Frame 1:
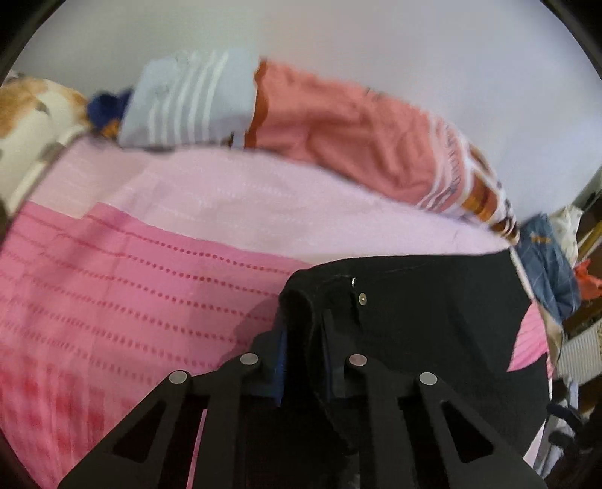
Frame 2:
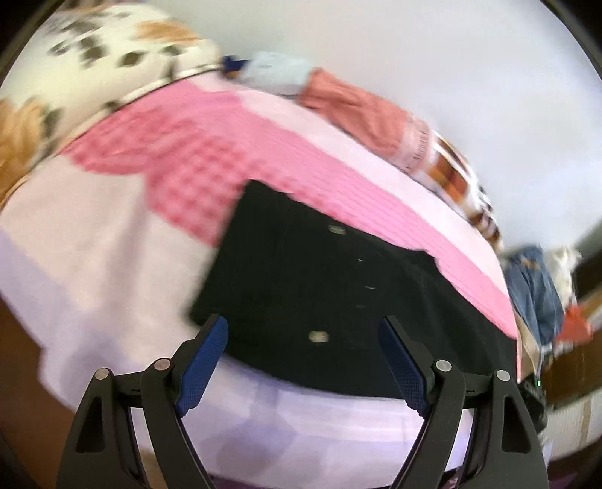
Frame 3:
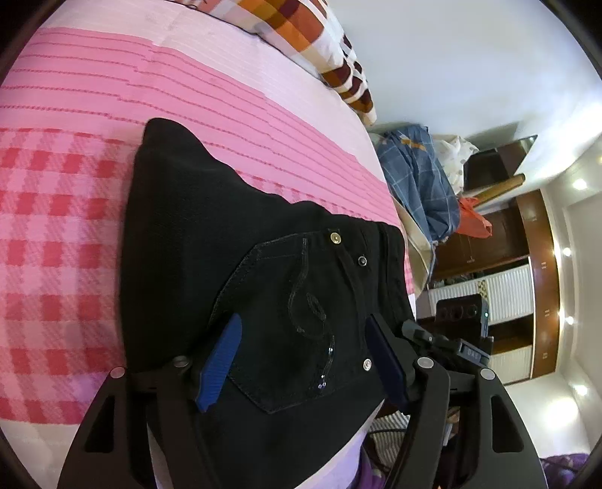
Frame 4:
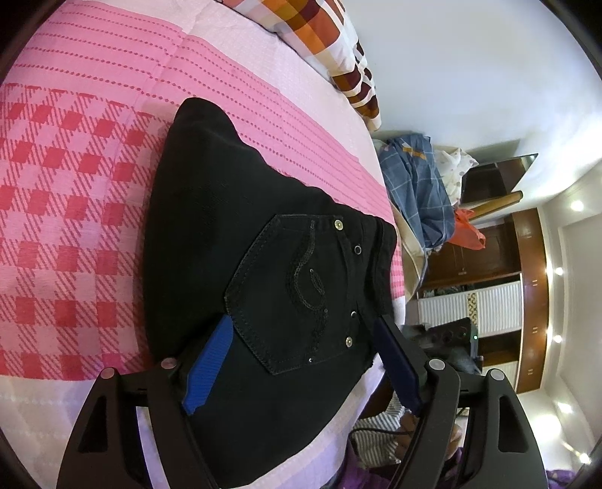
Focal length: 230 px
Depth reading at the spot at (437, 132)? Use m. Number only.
0.821
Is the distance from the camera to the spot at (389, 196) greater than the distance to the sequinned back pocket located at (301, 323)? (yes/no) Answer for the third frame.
Yes.
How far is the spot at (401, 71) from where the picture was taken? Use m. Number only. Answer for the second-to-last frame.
0.517
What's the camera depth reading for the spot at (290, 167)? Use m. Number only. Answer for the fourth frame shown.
0.244
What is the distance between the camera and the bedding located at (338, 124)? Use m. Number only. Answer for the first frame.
0.256
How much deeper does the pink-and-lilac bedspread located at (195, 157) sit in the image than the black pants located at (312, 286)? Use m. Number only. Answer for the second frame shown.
0.049
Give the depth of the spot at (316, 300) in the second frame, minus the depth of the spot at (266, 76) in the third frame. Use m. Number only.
-0.050
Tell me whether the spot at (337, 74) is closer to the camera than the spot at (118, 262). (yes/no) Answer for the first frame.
No.
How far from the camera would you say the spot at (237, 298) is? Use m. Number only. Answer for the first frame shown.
0.160
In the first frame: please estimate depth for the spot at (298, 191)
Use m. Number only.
0.243
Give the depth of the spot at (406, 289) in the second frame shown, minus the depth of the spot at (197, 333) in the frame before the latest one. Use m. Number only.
0.160
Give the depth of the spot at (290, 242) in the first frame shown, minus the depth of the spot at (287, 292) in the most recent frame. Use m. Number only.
0.054
